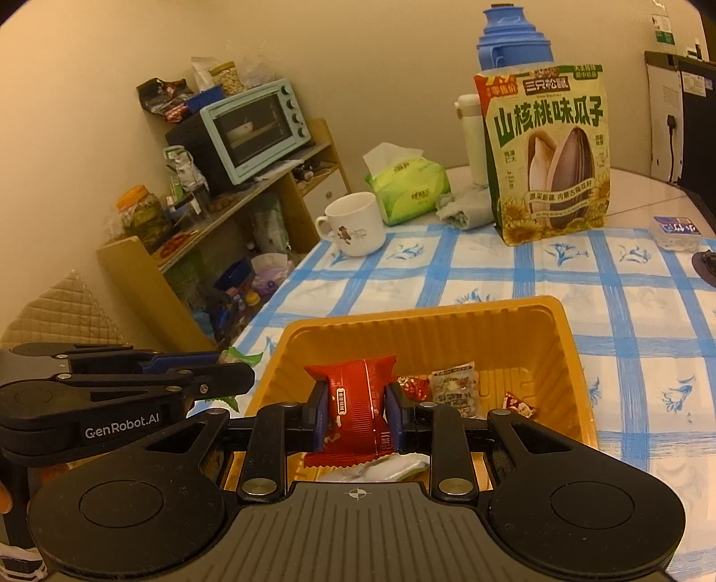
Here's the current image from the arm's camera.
<question>depth from camera for pixel (308, 68)
(Unit: meters) Round it.</question>
<answer>1.04 m.</answer>
<question>depth from camera for pixel (329, 385)
(Unit: meters) Round it.</question>
<answer>0.14 m.</answer>
<question>depth from camera for pixel (321, 191)
(Unit: meters) Round it.</question>
<answer>1.24 m.</answer>
<question>depth from camera for pixel (178, 396)
(Unit: meters) Round it.</question>
<answer>0.12 m.</answer>
<question>depth from camera for pixel (419, 552)
(Unit: meters) Round it.</question>
<answer>0.04 m.</answer>
<question>depth from camera for pixel (398, 404)
(Unit: meters) Round it.</question>
<answer>0.11 m.</answer>
